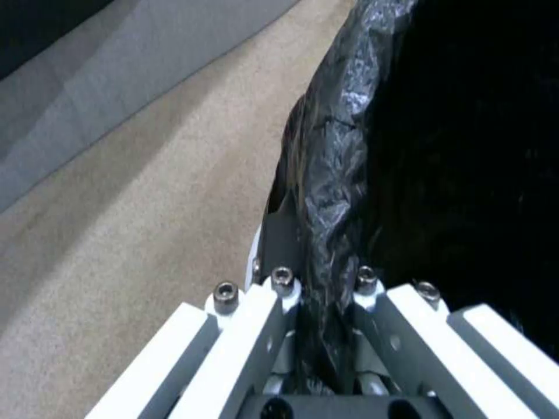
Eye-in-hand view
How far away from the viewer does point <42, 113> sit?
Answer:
432 millimetres.
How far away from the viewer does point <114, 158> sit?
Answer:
526 millimetres.
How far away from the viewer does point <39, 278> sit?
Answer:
427 millimetres.
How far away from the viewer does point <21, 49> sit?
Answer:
347 millimetres.
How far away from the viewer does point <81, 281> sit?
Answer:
429 millimetres.
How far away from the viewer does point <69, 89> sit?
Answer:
444 millimetres.
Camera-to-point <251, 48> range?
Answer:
696 millimetres.
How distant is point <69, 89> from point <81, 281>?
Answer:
227 millimetres.
